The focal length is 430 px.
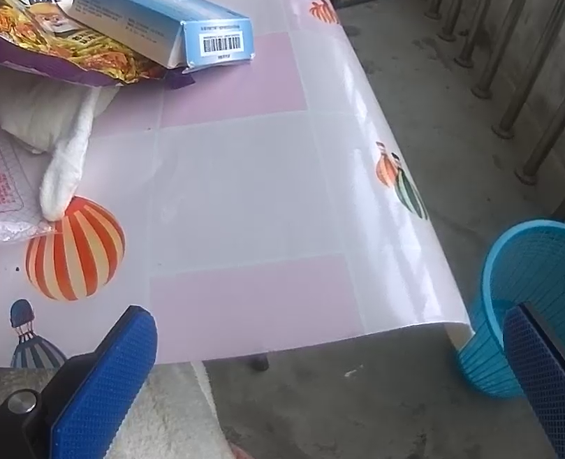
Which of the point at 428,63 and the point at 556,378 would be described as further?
the point at 428,63

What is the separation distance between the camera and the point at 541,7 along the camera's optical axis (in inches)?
32.41

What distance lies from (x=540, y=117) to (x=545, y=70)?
4.79 inches

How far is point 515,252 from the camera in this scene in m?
0.59

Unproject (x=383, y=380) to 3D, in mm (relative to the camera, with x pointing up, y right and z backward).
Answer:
(-246, 156, -649)

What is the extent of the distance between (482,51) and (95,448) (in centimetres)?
137.7

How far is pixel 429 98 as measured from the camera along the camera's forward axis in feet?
3.33

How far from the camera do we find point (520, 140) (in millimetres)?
946

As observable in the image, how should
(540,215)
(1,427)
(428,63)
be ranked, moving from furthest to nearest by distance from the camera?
(428,63) > (540,215) > (1,427)

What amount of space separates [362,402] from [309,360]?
0.11 meters

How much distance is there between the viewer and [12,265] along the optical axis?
0.21 m

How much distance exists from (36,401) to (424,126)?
3.291ft

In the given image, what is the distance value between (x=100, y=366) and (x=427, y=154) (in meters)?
0.92

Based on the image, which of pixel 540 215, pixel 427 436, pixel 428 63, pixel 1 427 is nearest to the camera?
pixel 1 427

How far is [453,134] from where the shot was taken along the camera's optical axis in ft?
3.11

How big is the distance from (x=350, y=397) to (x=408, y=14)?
120.3cm

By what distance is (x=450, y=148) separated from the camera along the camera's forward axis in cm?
92.3

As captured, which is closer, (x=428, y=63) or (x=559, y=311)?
(x=559, y=311)

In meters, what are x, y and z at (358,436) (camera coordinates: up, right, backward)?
(-0.323, 0.109, -0.600)

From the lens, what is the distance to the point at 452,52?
113.7cm

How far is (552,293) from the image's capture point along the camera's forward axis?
612 millimetres

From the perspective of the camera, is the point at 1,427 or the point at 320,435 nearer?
the point at 1,427

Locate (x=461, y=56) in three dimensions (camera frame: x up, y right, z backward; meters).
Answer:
(0.514, 0.529, -1.121)
